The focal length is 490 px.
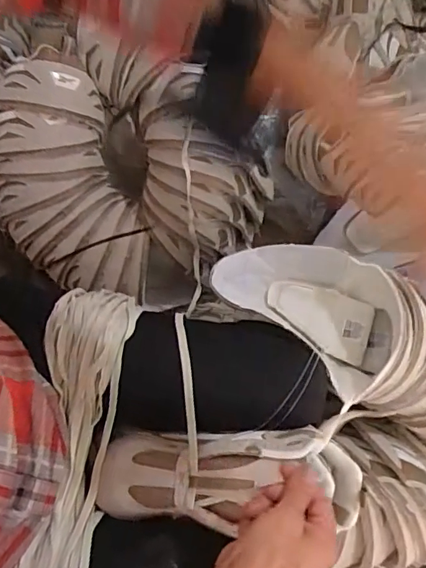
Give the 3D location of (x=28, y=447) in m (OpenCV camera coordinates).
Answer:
(-0.156, 0.139, 0.413)

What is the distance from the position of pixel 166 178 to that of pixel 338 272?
279mm

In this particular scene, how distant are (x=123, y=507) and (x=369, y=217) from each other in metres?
0.643

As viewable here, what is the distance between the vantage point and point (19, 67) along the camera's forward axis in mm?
622

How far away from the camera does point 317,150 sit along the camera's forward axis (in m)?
0.751

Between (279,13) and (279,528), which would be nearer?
(279,528)

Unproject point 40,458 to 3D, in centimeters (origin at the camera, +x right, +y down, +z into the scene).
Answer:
(-14.6, 14.8, 41.2)

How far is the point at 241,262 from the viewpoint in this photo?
63.0cm

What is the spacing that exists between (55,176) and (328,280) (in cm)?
39.4

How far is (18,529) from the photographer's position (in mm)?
397

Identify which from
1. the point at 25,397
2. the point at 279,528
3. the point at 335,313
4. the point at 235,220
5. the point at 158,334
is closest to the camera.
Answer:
the point at 279,528

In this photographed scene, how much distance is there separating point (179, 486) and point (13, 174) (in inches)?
18.11

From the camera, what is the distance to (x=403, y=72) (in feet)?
2.433

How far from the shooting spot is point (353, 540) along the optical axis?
0.609 metres

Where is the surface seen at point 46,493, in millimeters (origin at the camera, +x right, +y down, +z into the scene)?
(-138, 174, 404)

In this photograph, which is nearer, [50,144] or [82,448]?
[82,448]

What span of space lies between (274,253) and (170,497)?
0.317 m

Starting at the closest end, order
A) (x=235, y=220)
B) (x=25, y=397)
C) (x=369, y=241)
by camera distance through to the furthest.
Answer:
(x=25, y=397)
(x=235, y=220)
(x=369, y=241)

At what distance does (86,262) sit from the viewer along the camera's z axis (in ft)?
2.392

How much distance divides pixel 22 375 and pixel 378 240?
67.6 centimetres

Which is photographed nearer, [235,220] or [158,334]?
[158,334]

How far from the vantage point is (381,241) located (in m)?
0.890

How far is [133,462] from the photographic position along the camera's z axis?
1.510 feet
